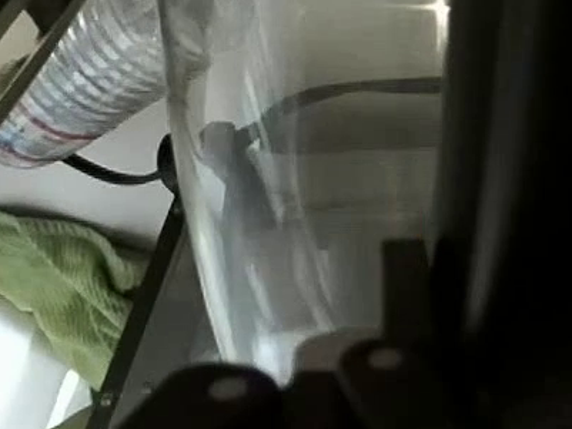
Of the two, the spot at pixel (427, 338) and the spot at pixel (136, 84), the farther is the spot at pixel (136, 84).
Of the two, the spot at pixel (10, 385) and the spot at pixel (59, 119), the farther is the spot at pixel (10, 385).
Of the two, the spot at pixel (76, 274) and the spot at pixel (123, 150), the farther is the spot at pixel (76, 274).
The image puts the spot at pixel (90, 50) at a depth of 424 mm.
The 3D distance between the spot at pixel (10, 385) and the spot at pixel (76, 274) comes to 154 mm.
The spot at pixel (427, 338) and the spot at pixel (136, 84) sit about 324 mm from each other.
